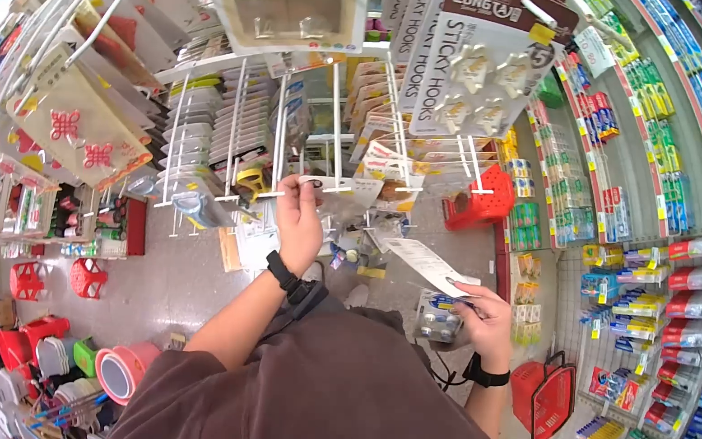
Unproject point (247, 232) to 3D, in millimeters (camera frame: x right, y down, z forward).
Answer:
(-462, 54, 1186)

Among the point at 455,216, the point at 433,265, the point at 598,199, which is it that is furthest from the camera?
the point at 455,216

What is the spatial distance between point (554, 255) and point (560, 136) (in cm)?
79.4

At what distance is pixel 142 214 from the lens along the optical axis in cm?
142.8

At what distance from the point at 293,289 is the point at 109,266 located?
204.1 centimetres

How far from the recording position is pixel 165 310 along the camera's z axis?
1437 mm

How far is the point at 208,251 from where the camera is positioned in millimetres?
1511

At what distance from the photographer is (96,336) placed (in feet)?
4.296

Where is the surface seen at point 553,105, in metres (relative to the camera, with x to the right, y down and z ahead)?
(1.185, -0.691, 1.217)

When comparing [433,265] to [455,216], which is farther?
[455,216]

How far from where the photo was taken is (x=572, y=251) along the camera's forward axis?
50.86 inches

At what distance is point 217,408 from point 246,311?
191 mm

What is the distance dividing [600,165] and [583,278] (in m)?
0.542

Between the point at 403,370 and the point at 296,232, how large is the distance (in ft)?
0.777

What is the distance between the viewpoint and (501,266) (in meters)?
1.524

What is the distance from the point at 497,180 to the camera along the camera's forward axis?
1.305m

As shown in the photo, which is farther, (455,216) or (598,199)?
(455,216)

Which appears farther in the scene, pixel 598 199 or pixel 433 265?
pixel 598 199

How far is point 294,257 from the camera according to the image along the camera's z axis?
15.25 inches

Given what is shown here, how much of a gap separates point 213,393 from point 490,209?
4.665 ft

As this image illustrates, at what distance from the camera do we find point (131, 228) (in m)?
1.333

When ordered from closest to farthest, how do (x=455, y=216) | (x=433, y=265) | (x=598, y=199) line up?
(x=433, y=265), (x=598, y=199), (x=455, y=216)

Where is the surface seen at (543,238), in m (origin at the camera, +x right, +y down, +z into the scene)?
(1.137, 0.094, 1.358)
